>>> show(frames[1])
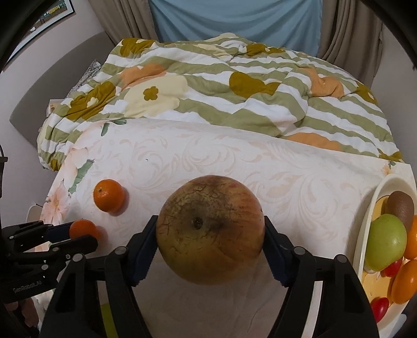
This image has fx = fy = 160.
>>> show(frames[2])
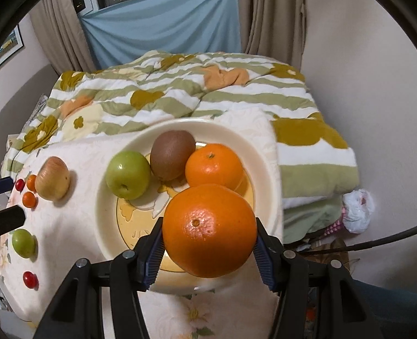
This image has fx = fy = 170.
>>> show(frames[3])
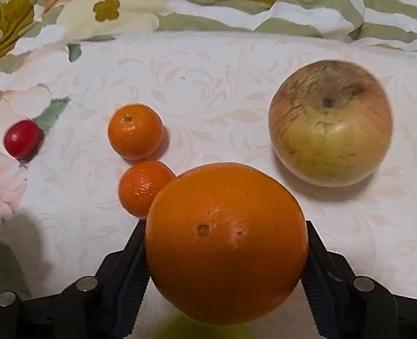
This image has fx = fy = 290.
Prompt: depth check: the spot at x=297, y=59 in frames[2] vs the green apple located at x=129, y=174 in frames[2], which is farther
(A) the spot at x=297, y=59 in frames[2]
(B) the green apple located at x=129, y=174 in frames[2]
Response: A

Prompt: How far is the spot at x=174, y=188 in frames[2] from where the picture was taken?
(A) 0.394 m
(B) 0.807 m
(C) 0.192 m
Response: C

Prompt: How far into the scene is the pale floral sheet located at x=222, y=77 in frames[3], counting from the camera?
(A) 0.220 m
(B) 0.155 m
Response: A

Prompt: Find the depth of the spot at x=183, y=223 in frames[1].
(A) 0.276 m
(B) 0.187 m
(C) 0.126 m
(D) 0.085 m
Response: D

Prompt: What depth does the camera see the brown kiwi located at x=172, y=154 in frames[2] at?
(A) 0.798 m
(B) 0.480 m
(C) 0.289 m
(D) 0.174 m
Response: D

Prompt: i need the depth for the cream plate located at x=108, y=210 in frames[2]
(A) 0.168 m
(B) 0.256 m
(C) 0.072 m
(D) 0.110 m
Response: A

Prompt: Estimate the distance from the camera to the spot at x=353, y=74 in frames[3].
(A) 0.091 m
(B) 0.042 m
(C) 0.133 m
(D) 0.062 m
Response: C

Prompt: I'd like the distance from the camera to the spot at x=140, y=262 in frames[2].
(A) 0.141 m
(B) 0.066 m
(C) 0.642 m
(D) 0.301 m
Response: B

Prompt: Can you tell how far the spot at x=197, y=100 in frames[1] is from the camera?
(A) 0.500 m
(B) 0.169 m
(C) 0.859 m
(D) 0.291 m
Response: A

